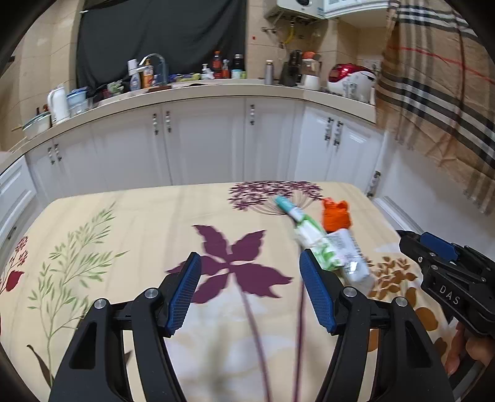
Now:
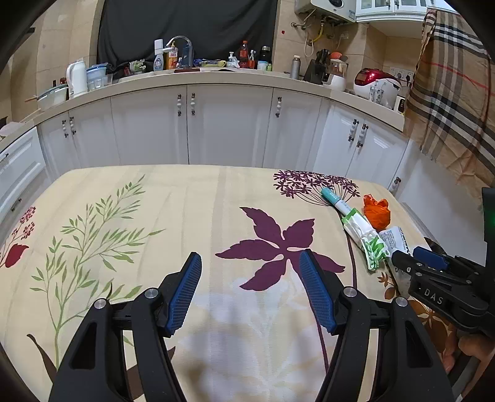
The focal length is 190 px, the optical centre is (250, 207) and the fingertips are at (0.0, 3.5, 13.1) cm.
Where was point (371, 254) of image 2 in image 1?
[321, 264]
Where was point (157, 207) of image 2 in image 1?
[123, 231]
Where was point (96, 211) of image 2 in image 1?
[76, 237]
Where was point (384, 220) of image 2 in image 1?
[342, 223]
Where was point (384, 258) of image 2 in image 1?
[335, 267]
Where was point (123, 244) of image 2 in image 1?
[95, 265]
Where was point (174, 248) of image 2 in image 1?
[133, 268]
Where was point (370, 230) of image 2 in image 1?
[320, 238]
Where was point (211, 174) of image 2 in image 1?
[171, 195]
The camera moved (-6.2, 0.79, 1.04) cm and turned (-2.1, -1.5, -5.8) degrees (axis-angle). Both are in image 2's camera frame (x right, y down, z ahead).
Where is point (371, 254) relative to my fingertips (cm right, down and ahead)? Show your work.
In image 1: (321, 264)
Lens distortion: too large to triangulate
Depth ≈ 18.2 cm
Right of the camera ≈ 14.0 cm
Down from the camera ≈ 5.5 cm
From the fingertips = (right, down, depth) - fingertips = (14.0, 5.5, 18.2) - (0.0, 3.5, 13.1) = (14.0, 2.0, 5.1) cm
Would closing now pinch that exact spot? no
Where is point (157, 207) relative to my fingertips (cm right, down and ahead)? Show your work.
In image 1: (123, 231)
Lens distortion: too large to triangulate
Depth ≈ 23.4 cm
Right of the camera ≈ -12.5 cm
Down from the camera ≈ -0.1 cm
From the fingertips = (right, down, depth) - fingertips = (-12.5, -0.1, 23.4) - (0.0, 3.5, 13.1) = (-12.5, -3.6, 10.3) cm
Would closing now pinch that exact spot? no
